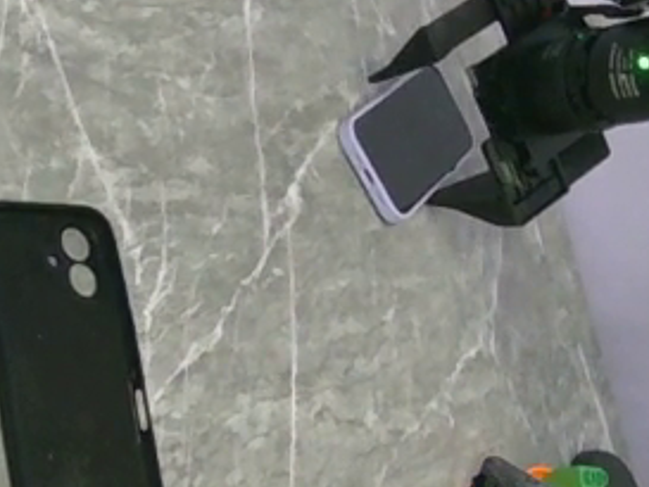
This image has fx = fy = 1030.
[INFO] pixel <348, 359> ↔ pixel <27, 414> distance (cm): 23.8
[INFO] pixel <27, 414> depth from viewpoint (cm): 42.1
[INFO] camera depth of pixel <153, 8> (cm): 57.4
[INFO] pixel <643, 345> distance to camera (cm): 90.8
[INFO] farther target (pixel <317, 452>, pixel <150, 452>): pixel <317, 452>
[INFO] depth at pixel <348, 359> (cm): 61.4
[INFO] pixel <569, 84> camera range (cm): 61.2
